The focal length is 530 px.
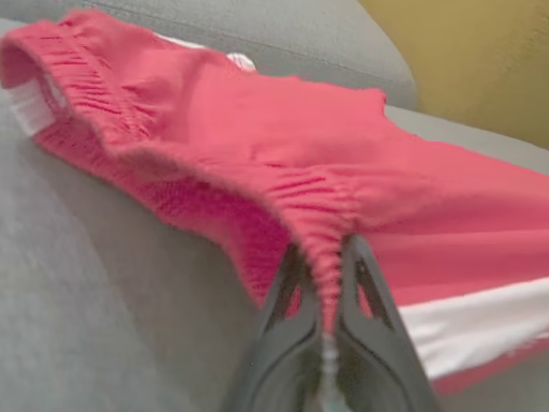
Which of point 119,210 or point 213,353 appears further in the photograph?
point 119,210

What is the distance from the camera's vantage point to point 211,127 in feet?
0.577

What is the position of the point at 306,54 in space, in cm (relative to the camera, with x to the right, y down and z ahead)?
(3.5, -16.3, 56.3)

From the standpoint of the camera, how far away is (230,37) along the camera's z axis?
0.509 meters

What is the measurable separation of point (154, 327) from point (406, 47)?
27.23 inches

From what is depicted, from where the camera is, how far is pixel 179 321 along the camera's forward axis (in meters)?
0.174

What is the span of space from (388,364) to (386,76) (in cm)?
60.7

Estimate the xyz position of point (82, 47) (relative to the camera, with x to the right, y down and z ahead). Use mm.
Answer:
(-66, -55, 188)

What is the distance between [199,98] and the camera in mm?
193

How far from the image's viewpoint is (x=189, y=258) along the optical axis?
196 millimetres

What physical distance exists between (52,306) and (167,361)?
3.8cm

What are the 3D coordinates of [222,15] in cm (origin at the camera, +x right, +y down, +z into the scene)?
(-4.8, -18.3, 51.1)

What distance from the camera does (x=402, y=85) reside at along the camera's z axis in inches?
26.03

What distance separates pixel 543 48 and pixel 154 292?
0.629 m

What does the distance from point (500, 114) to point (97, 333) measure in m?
0.654

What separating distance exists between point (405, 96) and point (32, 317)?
588mm

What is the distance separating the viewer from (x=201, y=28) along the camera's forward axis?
0.494 metres

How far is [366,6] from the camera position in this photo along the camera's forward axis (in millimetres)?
835

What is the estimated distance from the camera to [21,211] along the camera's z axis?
0.602 feet
